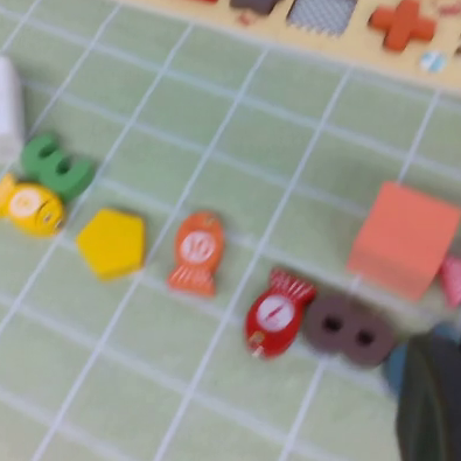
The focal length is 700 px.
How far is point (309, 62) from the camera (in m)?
0.401
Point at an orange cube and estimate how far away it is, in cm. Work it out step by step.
Position in the image: (405, 236)
Edge pixels: (382, 285), (425, 195)
Size in pixels = √((425 - 382)² + (285 - 195)²) = 100 px
Real size ≈ 4.6 cm
Distance from the camera = focal length × real size / size in pixels = 700 × 4.6 / 100 = 32.2 cm
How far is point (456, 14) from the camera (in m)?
0.405
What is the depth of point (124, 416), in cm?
31.8
